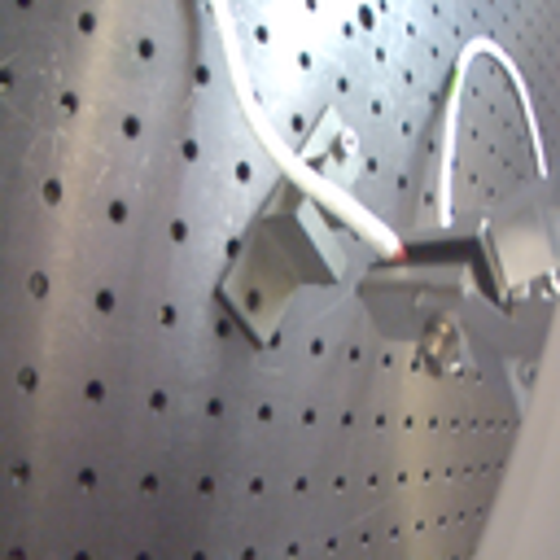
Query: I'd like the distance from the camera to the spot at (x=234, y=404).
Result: ~7.2 inches
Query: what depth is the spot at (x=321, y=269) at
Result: ~7.1 inches
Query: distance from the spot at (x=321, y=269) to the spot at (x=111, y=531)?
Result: ~4.4 inches
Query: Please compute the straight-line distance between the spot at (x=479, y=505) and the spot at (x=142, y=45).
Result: ~12.1 inches
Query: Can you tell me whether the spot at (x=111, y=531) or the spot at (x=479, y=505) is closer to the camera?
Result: the spot at (x=111, y=531)
